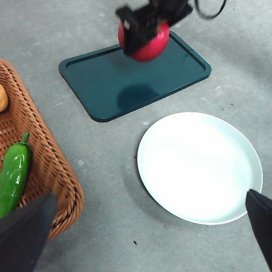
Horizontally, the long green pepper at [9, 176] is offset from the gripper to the left.
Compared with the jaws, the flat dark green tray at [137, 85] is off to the left.
